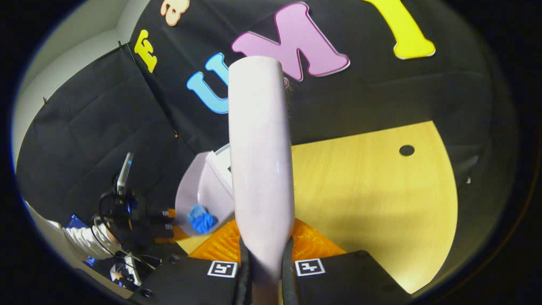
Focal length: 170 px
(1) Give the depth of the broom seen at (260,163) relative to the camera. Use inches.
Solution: approx. 3.7 in
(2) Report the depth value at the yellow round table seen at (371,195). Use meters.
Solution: approx. 0.363 m
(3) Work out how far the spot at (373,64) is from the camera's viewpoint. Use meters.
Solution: approx. 0.356 m
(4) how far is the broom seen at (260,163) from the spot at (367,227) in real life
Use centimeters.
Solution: approx. 36.0 cm
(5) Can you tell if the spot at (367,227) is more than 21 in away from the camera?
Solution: no
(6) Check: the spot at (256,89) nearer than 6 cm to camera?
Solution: no
